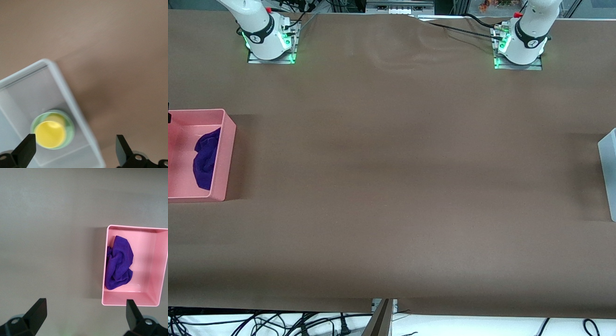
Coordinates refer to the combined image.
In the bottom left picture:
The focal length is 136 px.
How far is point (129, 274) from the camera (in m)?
0.610
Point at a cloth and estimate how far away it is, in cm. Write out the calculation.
Position in the image: (120, 263)
Endpoints: (117, 287), (122, 237)
Size in pixels = sqrt((122 - 117)**2 + (287 - 237)**2) = 50 px
Actual size ~ 22.7 cm
Distance = focal length * actual size / size in pixels = 136 * 22.7 / 50 = 61.7 cm
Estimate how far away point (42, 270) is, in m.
0.602
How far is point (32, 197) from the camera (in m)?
0.536
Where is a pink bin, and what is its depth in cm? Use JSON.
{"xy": [160, 269], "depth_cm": 54.9}
